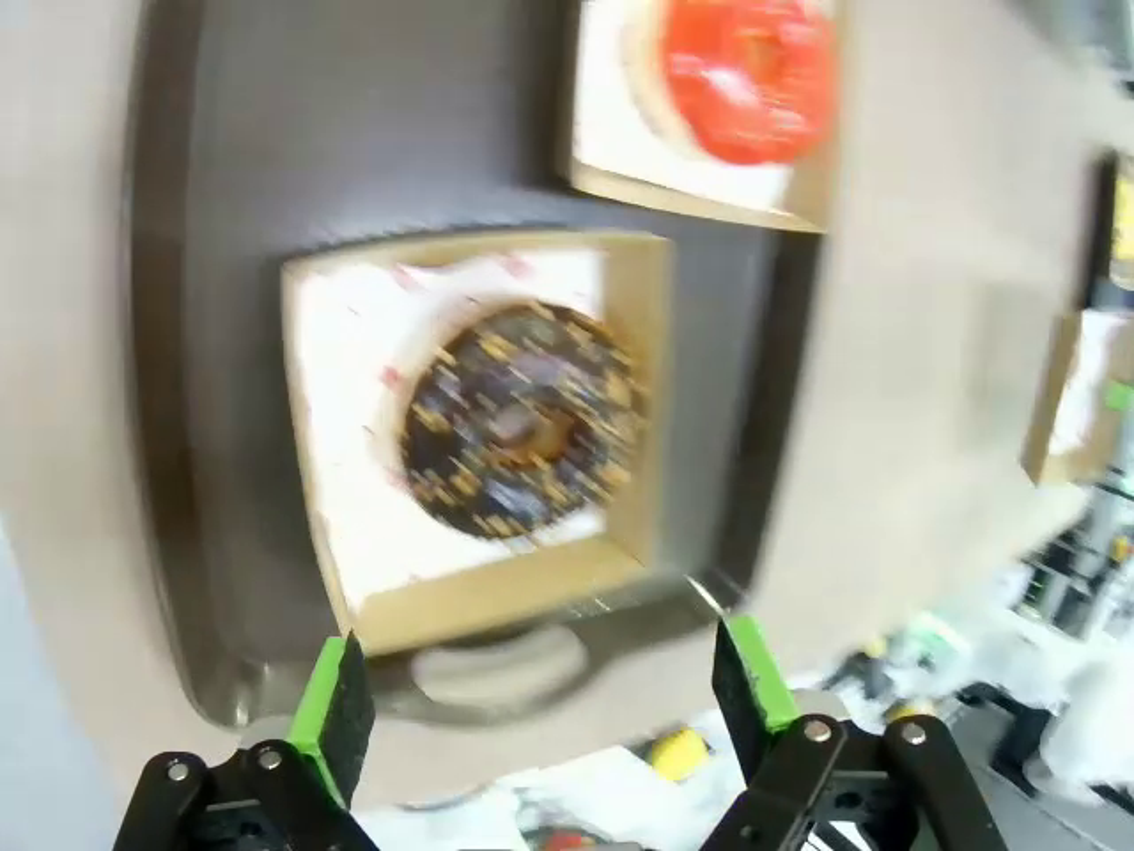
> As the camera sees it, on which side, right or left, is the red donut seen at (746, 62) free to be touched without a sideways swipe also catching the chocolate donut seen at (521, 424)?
right
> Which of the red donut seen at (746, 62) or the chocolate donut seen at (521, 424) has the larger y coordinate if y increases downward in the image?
the chocolate donut
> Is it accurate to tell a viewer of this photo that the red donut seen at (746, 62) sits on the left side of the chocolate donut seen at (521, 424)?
no
